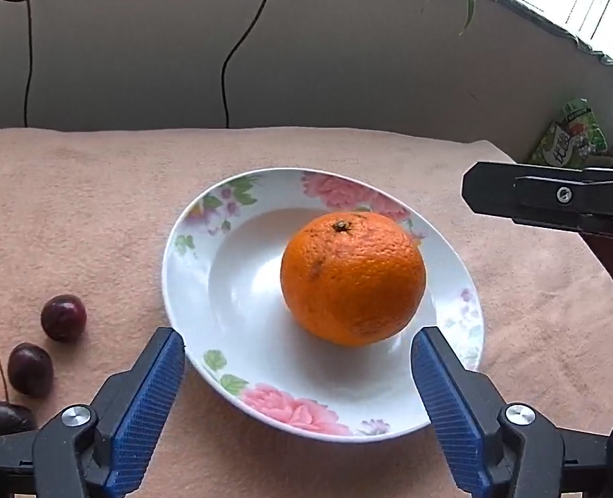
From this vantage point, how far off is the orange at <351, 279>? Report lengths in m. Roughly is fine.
0.19m
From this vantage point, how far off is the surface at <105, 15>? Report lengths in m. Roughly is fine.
0.33m
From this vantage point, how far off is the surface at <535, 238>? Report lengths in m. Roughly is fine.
0.36m
